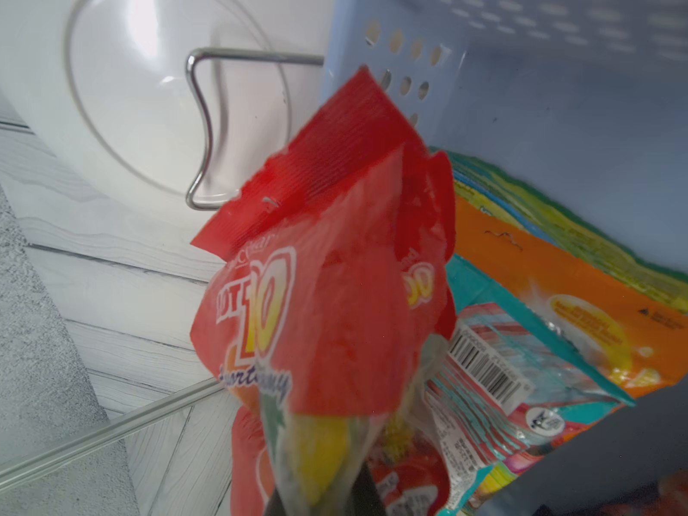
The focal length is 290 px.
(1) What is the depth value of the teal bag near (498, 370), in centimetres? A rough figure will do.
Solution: About 13 cm
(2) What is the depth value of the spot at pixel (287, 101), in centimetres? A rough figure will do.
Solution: About 15 cm
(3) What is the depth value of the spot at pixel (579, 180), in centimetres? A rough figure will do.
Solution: About 14 cm
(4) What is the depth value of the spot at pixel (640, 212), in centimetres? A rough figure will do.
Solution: About 13 cm
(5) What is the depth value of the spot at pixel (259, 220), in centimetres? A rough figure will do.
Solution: About 11 cm
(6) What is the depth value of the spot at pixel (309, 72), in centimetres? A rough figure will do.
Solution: About 15 cm
